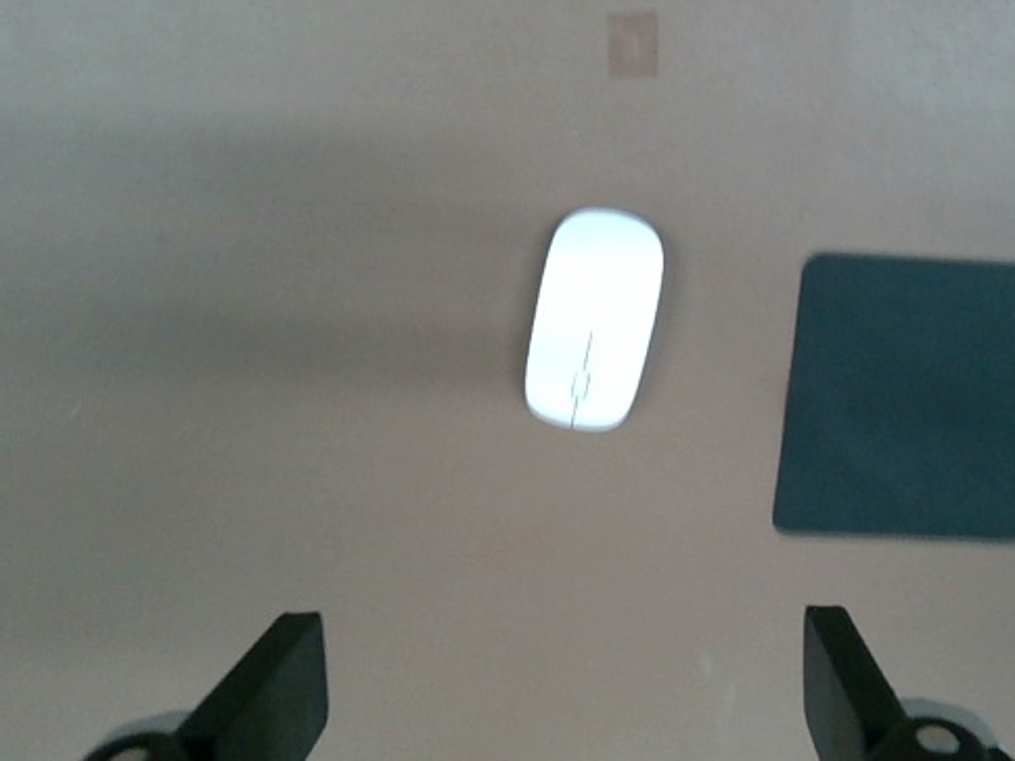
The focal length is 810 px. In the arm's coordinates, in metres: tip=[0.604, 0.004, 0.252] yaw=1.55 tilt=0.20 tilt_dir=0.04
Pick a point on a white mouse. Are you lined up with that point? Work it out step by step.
White mouse: at (605, 256)
Going straight down, the gripper lands at: (591, 300)
Gap right in the picture ≈ 0.008 m
Gap up in the picture ≈ 0.021 m
Picture right, in the arm's axes = (cos(yaw), sin(yaw)) = (cos(1.55), sin(1.55)) = (0.021, 1.000)
Picture up, in the arm's axes = (-sin(yaw), cos(yaw)) = (-1.000, 0.021)
Move = gap right × picture right + gap up × picture up = 0.008 × (0.021, 1.000) + 0.021 × (-1.000, 0.021) = (-0.021, 0.008) m
New position = tip + move = (0.604, 0.004) + (-0.021, 0.008) = (0.583, 0.012) m
Length of the move = √((-0.021)² + 0.008²) = 0.022 m
Lined up (within 0.02 m)? 0.022 ≥ 0.02, so no
